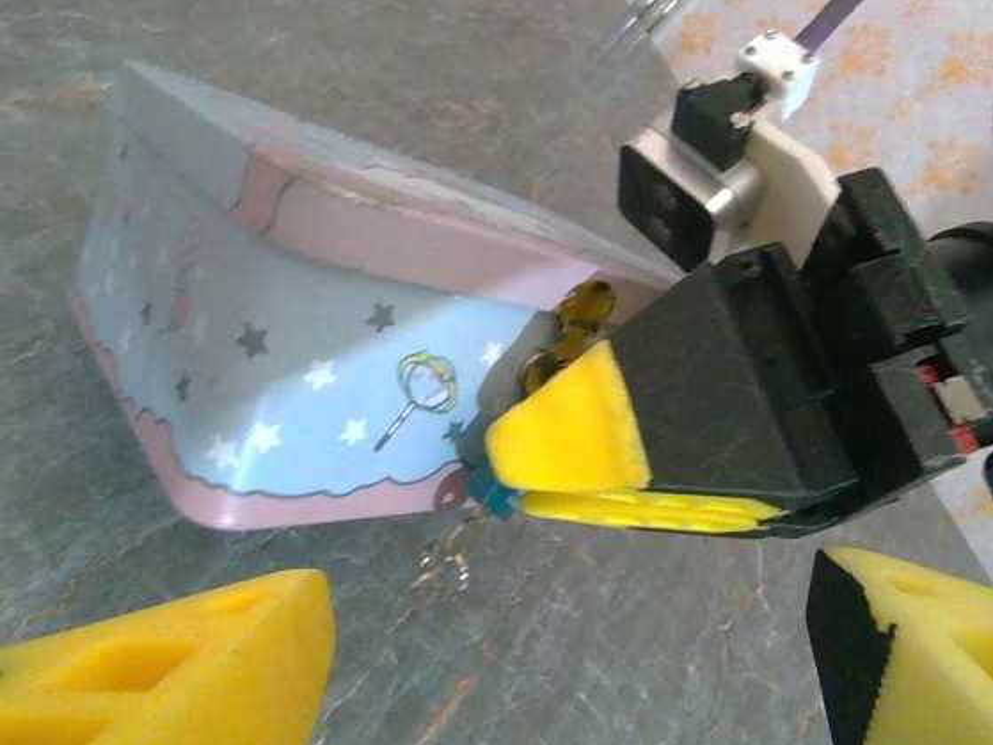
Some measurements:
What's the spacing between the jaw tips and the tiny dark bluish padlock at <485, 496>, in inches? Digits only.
2.9
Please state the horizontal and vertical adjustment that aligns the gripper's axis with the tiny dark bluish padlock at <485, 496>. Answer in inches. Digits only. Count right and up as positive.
[-0.8, -1.4]
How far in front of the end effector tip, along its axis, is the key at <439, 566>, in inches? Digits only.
5.2
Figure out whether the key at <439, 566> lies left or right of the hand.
left
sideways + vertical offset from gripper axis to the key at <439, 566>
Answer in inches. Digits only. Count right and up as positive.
[-2.0, -5.0]
